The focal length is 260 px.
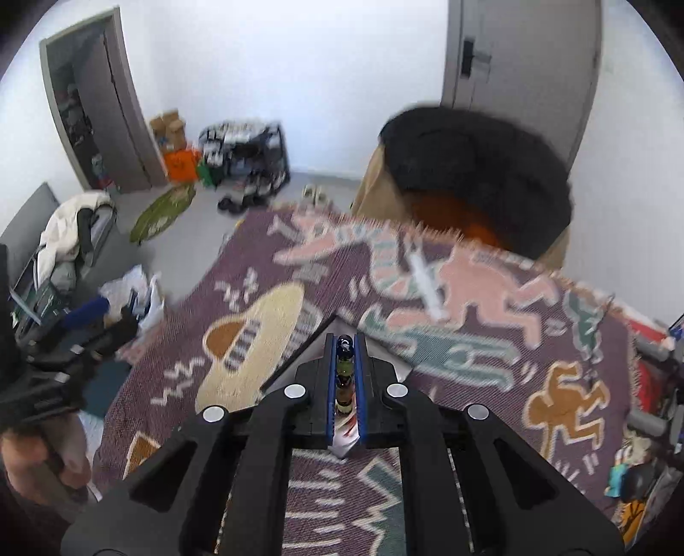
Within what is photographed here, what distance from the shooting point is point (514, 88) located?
2.956ft

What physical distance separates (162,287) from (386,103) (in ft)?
5.653

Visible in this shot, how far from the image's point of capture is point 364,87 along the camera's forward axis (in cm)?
123.5

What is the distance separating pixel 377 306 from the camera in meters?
0.349

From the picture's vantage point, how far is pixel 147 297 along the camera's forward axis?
38.33 inches

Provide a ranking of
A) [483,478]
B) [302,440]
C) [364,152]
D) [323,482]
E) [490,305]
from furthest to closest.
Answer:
[364,152] → [490,305] → [323,482] → [302,440] → [483,478]

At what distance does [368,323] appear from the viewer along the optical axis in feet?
1.091

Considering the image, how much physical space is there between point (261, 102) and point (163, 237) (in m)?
1.203

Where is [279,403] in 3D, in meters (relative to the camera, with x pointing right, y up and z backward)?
(-0.019, -0.038, -0.070)

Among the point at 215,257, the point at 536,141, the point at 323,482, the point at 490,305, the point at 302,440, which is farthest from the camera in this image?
the point at 215,257

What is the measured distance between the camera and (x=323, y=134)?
5.135ft

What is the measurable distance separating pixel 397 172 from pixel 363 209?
120mm

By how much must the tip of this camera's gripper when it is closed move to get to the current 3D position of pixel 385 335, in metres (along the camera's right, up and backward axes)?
(0.053, -0.041, -0.192)

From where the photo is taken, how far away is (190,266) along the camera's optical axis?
4.677 feet

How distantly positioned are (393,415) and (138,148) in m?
2.950

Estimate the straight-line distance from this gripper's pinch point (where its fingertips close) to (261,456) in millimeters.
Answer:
83

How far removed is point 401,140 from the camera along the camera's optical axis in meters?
0.477

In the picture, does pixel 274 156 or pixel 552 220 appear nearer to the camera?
pixel 552 220

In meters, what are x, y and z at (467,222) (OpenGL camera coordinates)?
(0.289, 0.120, -0.556)

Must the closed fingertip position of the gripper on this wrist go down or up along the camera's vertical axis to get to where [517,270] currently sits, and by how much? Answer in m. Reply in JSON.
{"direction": "up", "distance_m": 0.043}

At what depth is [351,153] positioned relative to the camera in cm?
162.4

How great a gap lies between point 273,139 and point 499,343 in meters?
1.787

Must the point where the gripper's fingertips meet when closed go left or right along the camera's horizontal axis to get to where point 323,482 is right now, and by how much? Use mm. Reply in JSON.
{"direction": "left", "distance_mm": 21}

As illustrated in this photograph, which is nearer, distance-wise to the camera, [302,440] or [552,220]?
[302,440]

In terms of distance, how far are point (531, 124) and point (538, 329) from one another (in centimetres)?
139.0

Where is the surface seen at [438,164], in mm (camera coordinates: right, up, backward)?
(187, 213, -457)

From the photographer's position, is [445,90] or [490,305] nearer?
[490,305]
